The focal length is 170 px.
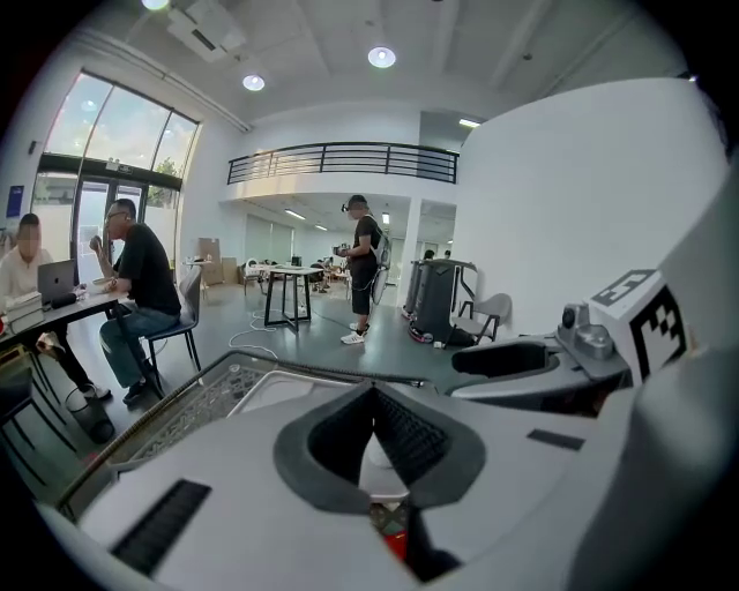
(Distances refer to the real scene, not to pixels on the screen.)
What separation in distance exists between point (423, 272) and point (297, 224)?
224.61 inches

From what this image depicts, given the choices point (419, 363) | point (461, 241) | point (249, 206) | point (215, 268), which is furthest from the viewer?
point (249, 206)

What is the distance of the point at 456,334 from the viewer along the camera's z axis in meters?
2.048

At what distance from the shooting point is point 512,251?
1.525 m

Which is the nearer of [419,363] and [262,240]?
[419,363]

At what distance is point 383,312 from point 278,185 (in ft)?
12.739

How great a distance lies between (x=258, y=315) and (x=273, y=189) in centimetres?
317.0

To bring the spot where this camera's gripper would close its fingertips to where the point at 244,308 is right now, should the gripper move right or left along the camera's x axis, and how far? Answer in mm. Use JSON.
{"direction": "left", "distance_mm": 2165}

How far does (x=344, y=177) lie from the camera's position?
3302 millimetres

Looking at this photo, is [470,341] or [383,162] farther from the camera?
[383,162]

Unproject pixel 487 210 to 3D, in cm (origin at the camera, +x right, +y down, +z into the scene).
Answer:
(165.9, -120.7, 201.6)

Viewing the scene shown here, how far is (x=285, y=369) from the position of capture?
1.348 ft

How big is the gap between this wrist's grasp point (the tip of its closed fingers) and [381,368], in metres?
1.576

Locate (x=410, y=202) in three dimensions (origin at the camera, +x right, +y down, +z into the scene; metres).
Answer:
(0.882, -2.040, 3.445)

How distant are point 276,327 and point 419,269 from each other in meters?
2.308

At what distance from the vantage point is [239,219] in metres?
4.596

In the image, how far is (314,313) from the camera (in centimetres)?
285.5

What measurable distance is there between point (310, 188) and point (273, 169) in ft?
4.791

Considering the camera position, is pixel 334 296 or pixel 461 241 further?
pixel 334 296

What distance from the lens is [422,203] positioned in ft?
11.246

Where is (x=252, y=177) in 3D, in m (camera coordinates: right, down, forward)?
(-3.208, -3.260, 3.639)

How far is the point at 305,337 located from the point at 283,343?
0.910 feet

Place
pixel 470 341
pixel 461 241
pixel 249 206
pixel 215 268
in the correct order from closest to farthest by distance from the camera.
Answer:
pixel 470 341, pixel 461 241, pixel 215 268, pixel 249 206

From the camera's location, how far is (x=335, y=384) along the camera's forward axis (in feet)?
1.216

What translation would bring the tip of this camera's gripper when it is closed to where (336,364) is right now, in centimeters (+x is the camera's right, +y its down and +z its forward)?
(-31.8, 58.3, 143.1)

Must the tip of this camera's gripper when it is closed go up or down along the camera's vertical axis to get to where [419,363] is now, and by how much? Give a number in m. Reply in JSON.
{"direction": "down", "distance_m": 0.641}

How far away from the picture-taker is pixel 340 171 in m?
3.349
